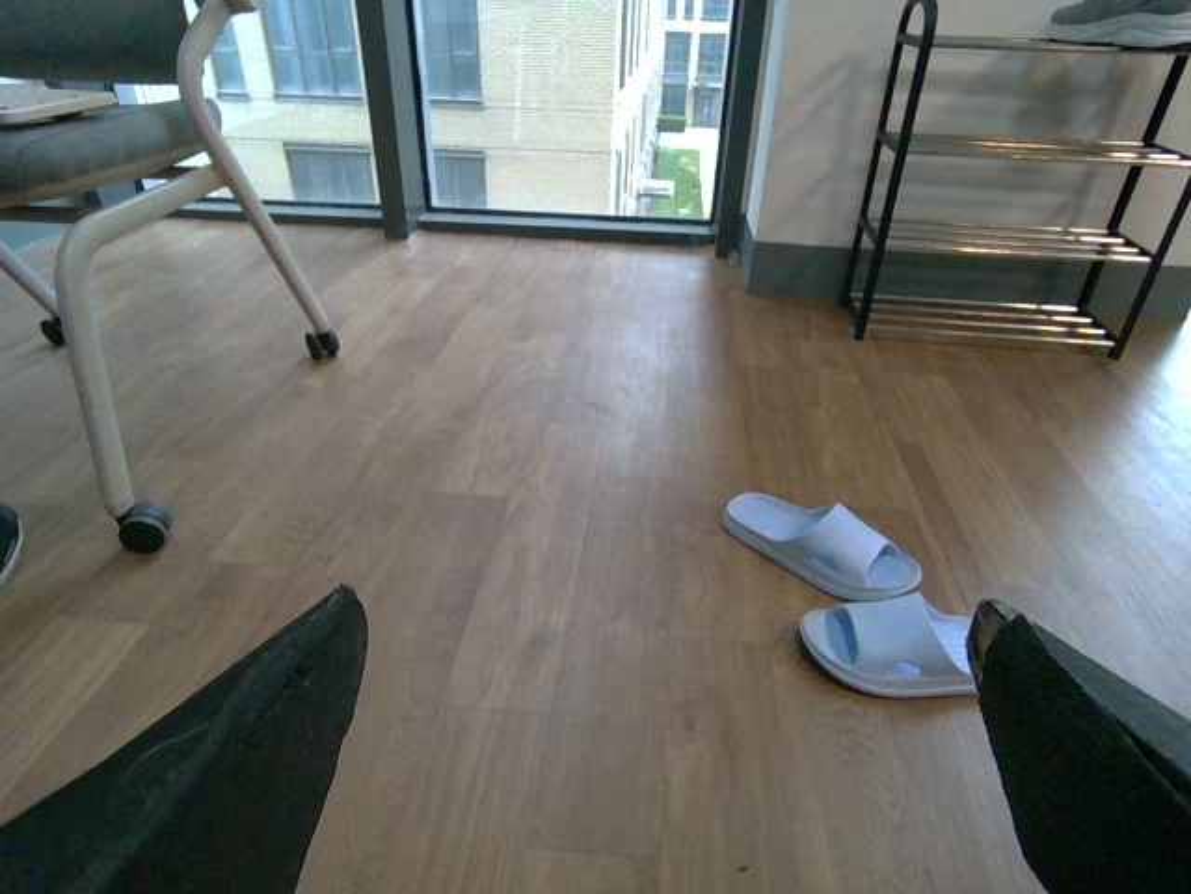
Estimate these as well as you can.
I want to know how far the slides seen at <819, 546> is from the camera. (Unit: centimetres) 81.9
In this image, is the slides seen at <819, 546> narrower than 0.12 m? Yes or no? Yes
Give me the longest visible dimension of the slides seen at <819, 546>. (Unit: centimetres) 22.5
